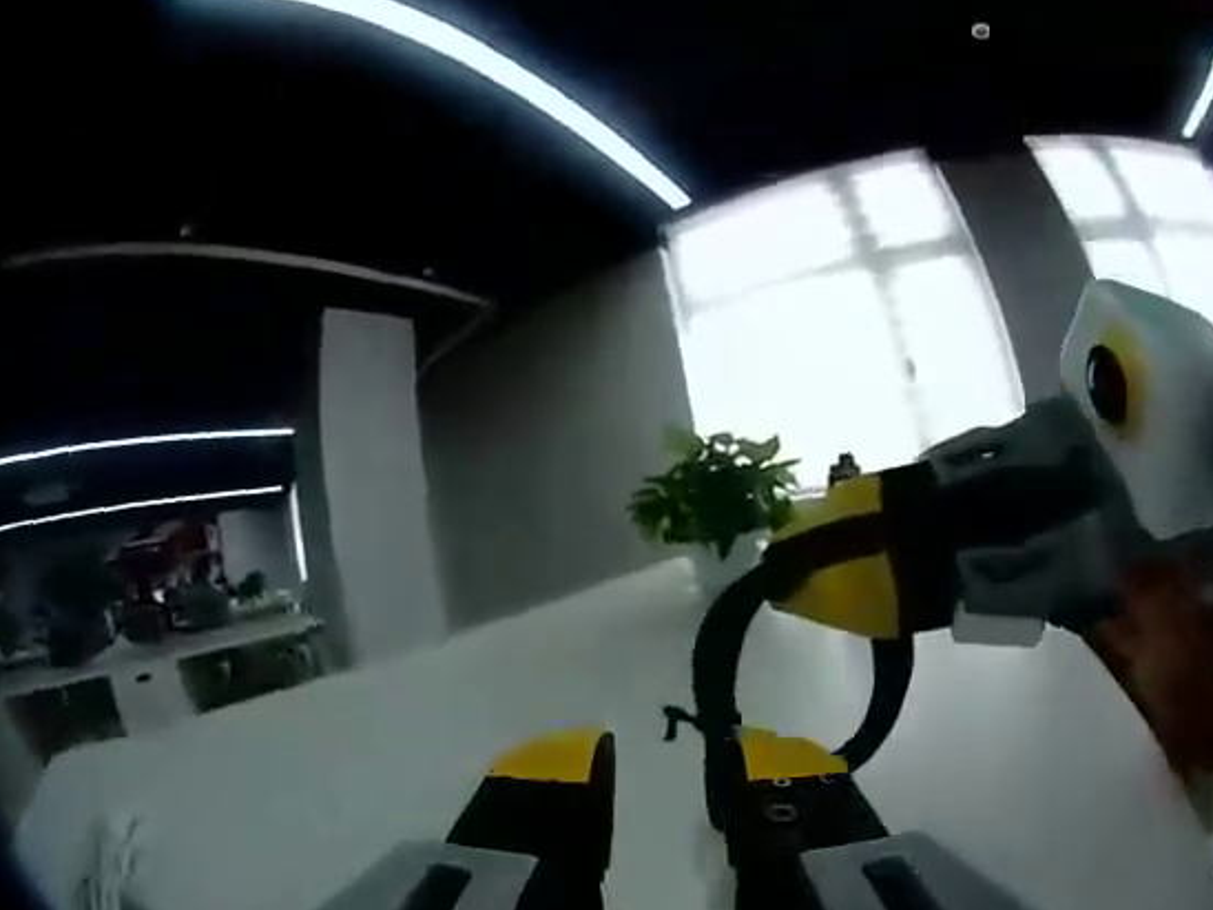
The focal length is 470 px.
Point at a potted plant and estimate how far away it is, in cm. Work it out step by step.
Position in the image: (720, 494)
Edge pixels: (666, 543), (765, 441)
Span in the image = sqrt((765 - 666)**2 + (543 - 441)**2) = 142 px
True span ~ 30.4 cm
Depth = focal length * true span / span in the image = 470 * 30.4 / 142 = 100.6 cm
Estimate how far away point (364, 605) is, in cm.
226.0
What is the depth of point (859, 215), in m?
1.918
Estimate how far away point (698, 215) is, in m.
2.339
